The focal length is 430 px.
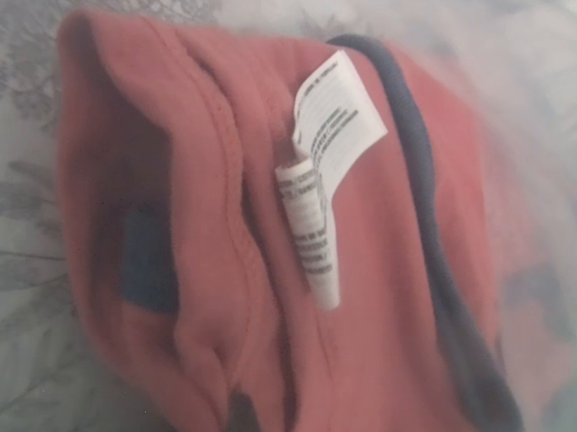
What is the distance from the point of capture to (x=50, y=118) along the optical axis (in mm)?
84

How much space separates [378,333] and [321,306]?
0.120ft

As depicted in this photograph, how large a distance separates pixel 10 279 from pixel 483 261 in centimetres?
19.2

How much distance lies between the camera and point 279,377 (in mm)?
112

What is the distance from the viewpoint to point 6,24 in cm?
7.8

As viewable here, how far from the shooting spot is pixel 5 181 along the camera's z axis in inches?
2.96

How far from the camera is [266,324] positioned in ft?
0.358

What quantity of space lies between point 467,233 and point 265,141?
12.3 centimetres

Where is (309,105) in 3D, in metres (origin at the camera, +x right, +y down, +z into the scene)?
(0.006, -0.032, 0.134)

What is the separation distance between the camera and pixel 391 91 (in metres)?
0.179

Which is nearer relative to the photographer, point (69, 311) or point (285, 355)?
point (69, 311)

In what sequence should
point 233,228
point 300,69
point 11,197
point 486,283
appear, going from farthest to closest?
1. point 486,283
2. point 300,69
3. point 233,228
4. point 11,197

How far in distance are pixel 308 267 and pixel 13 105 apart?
0.080m

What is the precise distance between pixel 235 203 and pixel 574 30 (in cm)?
41.6

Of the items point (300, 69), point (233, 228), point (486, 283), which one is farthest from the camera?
point (486, 283)

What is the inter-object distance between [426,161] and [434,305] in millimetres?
52

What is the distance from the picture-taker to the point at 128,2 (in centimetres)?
10.5

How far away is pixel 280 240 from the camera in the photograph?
113mm

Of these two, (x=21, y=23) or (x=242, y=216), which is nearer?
(x=21, y=23)

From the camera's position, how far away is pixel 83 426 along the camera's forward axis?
8.3 cm

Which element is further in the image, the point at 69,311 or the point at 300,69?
the point at 300,69

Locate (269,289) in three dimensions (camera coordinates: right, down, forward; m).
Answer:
(-0.006, 0.017, 0.112)

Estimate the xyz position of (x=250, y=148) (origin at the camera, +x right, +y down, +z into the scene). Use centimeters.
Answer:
(-1.0, -1.6, 11.0)
